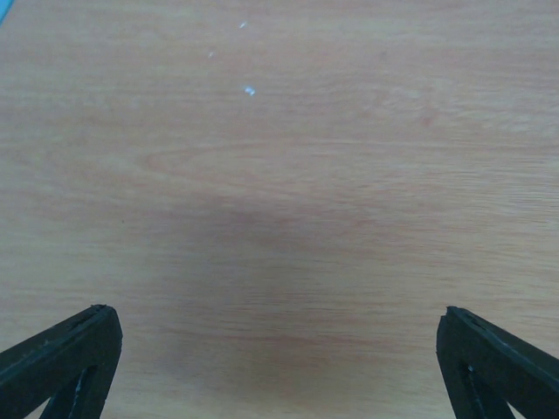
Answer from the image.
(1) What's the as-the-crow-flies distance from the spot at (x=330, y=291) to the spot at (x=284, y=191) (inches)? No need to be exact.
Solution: 2 inches
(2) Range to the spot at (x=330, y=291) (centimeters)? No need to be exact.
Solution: 17 centimeters
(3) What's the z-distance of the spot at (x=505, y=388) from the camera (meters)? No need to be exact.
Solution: 0.07 meters
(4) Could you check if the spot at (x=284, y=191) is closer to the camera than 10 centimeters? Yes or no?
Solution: No
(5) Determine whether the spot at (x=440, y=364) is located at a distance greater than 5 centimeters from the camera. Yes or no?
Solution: Yes
